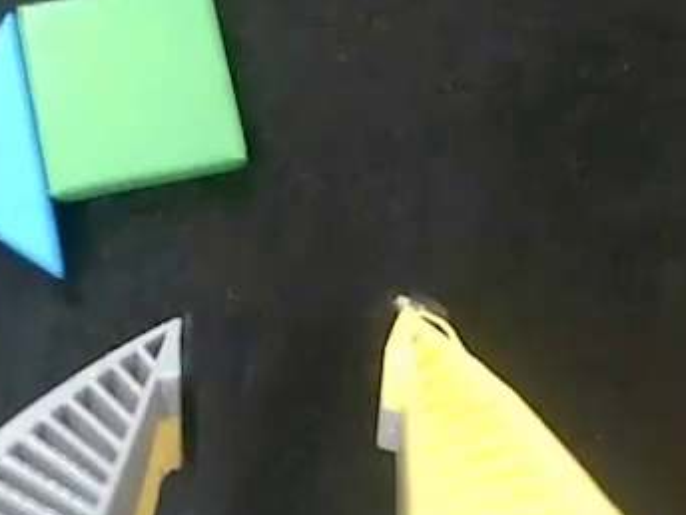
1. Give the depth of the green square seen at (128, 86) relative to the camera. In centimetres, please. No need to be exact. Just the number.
16
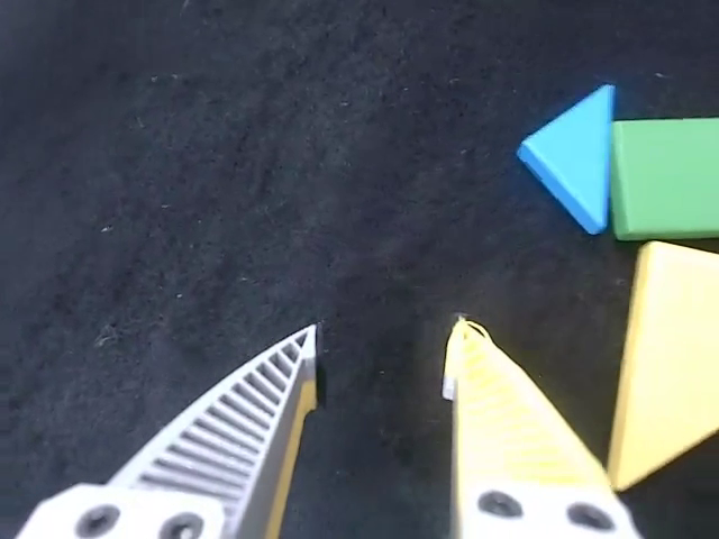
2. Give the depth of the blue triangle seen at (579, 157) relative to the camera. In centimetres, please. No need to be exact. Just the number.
15
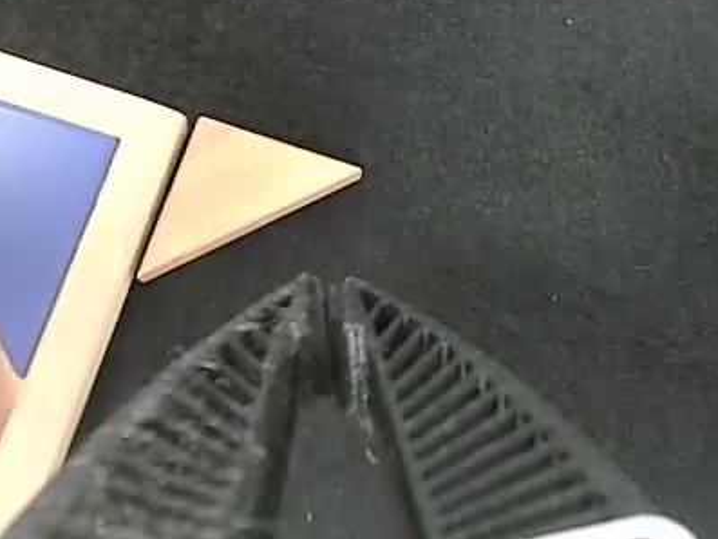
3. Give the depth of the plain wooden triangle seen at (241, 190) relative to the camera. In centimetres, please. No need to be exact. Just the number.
17
